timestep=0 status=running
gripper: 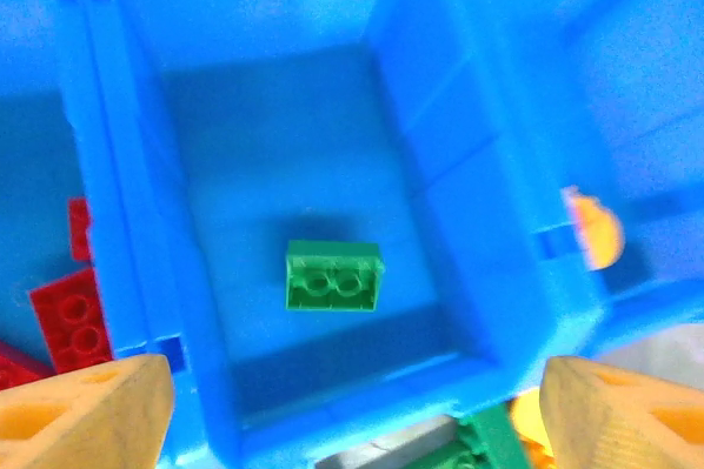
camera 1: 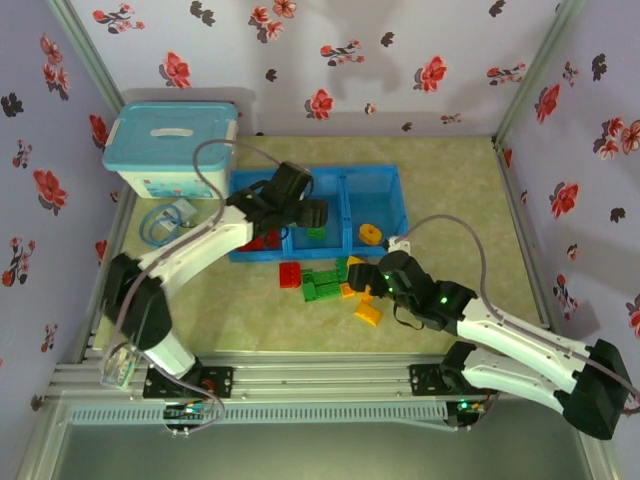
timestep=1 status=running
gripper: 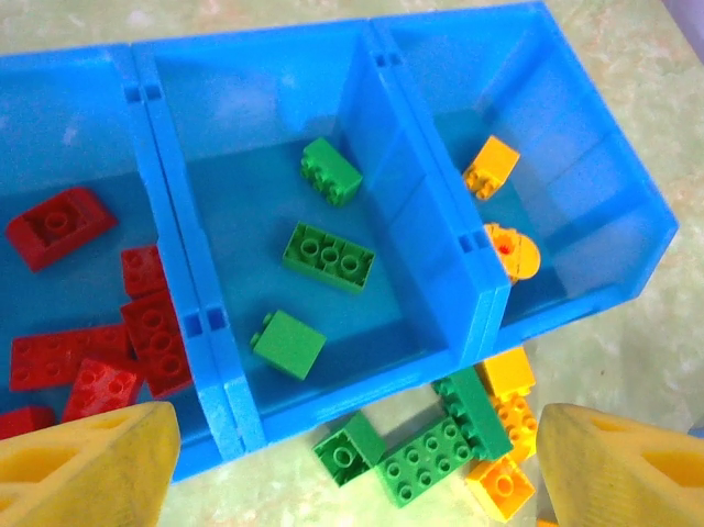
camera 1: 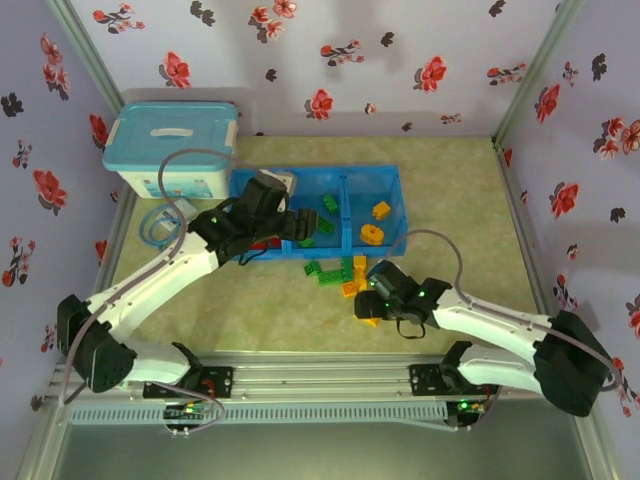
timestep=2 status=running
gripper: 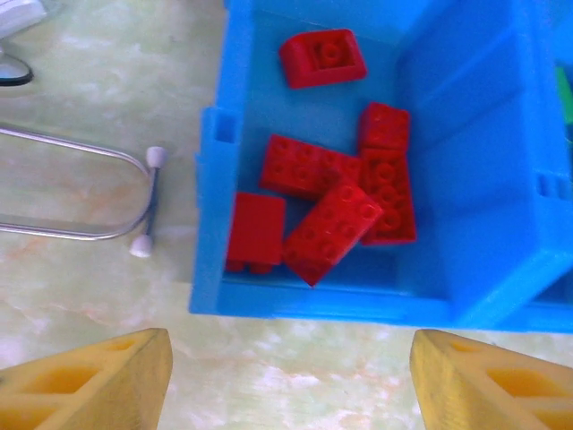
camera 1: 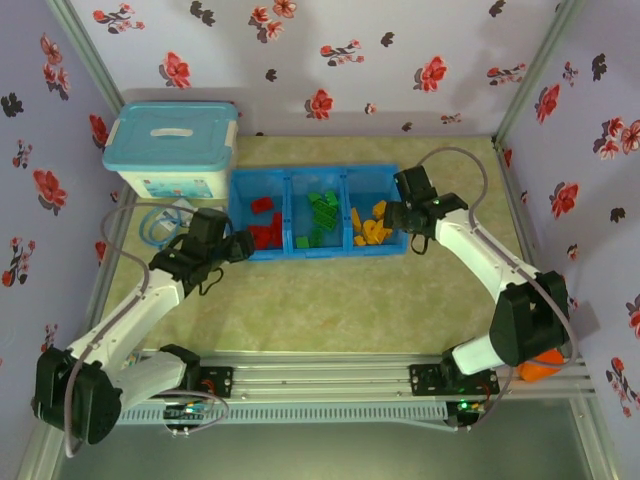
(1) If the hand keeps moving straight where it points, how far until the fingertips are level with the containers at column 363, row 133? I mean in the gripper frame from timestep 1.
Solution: It's 261 millimetres.
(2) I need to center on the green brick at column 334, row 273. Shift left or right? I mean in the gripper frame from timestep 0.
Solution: I'm going with left.
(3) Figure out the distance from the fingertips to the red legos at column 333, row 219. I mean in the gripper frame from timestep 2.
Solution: I estimate 116 millimetres.
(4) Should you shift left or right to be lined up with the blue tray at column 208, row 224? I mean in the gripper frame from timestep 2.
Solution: Confirmed: left.
